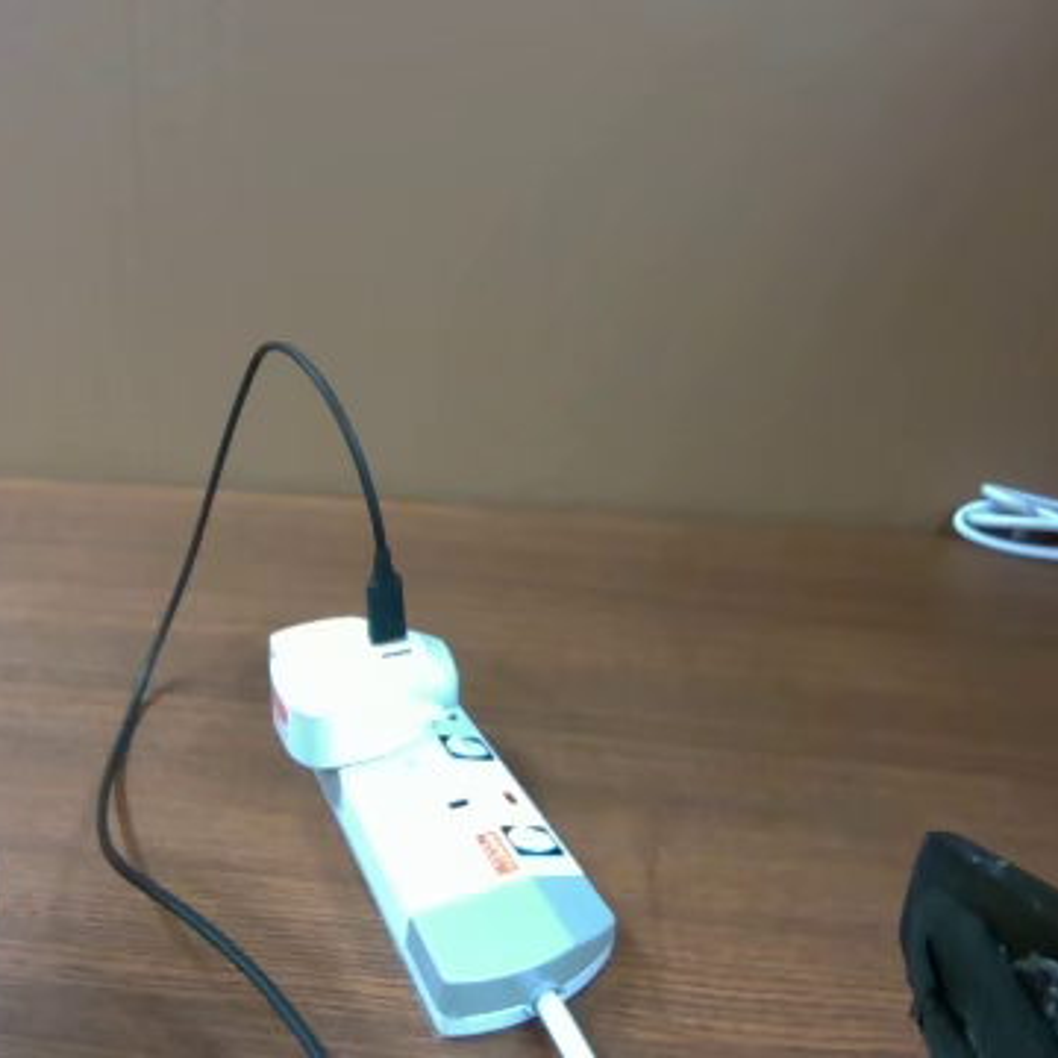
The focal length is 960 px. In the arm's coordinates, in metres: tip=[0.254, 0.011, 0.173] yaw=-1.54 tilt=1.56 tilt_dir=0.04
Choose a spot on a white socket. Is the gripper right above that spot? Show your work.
White socket: at (442, 839)
Spot straight below the gripper: below the image
Offset right in the image ≈ 0.005 m
Offset up in the image ≈ 0.177 m
Image right, in the arm's axes = (cos(yaw), sin(yaw)) = (cos(-1.54), sin(-1.54)) = (0.031, -1.000)
Image up, in the arm's axes = (-sin(yaw), cos(yaw)) = (1.000, 0.031)
Move = offset right * image right + offset up * image up = 0.005 * (0.031, -1.000) + 0.177 * (1.000, 0.031) = (0.177, 0.000) m
New position = tip + move = (0.254, 0.011) + (0.177, 0.000) = (0.431, 0.011) m
Distance to move = sqrt(0.177^2 + 0.000^2) = 0.177 m
Lined up (within 0.02 m)? 0.177 >= 0.02, so no
